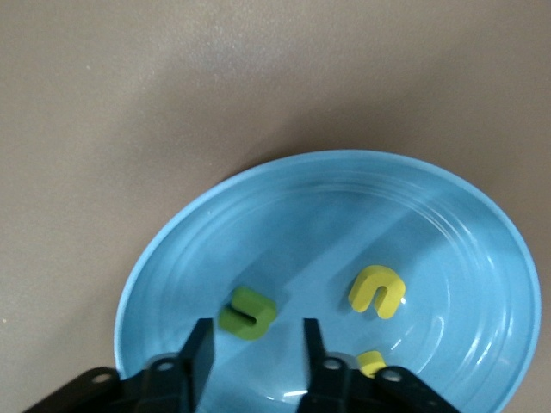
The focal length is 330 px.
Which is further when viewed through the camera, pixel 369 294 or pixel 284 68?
pixel 369 294

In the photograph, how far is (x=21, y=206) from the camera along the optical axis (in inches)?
5.77

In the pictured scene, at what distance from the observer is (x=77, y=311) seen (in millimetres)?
165

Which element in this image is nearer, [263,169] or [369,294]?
[263,169]

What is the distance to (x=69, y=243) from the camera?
0.504ft

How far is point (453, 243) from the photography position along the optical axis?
0.154 metres

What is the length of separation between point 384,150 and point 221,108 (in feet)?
0.241

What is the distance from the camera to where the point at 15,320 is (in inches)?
6.48

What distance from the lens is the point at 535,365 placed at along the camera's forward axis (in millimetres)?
197

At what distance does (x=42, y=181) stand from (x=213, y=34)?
97 mm

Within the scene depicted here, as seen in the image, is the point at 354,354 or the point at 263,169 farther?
the point at 354,354

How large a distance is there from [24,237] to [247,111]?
117 mm

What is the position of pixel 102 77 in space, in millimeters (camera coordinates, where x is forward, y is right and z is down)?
(133, -70, -53)

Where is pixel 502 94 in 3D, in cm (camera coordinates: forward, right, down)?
(14.5, 9.8, -5.1)

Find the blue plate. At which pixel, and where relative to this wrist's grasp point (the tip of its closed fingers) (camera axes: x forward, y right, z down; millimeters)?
(214,214), offset (-22, -17, -60)

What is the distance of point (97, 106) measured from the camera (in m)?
0.136

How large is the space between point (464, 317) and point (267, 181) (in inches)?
5.00

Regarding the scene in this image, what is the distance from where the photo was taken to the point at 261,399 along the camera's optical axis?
0.184m
